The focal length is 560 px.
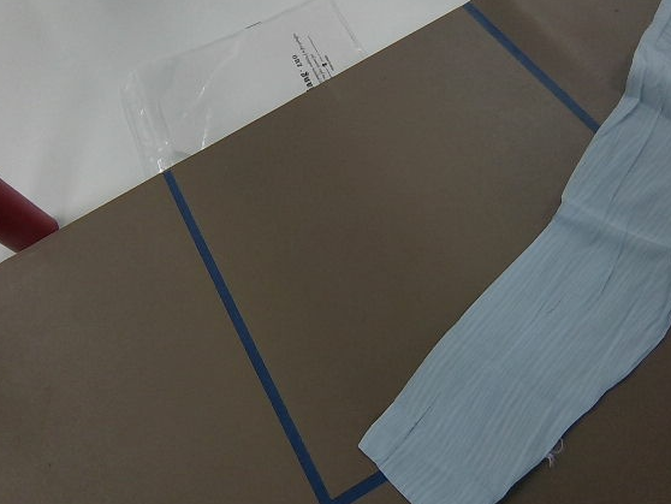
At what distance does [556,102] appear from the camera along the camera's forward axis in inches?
22.73

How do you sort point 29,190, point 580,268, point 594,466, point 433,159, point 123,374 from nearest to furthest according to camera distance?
point 594,466, point 580,268, point 123,374, point 433,159, point 29,190

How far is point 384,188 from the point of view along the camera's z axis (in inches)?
22.57

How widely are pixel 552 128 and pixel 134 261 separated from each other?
45.3cm

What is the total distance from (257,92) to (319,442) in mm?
518

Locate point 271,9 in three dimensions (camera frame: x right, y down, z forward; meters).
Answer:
(-0.099, -0.375, 0.876)

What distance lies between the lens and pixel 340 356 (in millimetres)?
503

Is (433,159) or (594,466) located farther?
(433,159)

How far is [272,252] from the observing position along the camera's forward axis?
565 millimetres

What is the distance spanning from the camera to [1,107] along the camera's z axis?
35.24 inches

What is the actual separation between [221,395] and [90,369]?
14.0cm

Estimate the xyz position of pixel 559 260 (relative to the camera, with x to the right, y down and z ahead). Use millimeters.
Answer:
(203, 8, 502)

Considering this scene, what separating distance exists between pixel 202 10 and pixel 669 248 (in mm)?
759

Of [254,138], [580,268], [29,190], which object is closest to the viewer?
[580,268]

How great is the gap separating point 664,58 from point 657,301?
0.266 metres

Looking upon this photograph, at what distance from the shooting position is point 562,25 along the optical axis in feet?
2.034

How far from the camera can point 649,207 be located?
506mm

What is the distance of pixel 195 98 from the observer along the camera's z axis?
0.821 meters

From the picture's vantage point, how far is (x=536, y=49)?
61.2cm

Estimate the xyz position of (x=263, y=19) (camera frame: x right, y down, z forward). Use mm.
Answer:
(-109, -355, 867)

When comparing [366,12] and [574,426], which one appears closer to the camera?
[574,426]

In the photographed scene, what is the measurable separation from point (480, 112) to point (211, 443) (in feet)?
1.386

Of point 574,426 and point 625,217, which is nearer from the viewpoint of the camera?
point 574,426
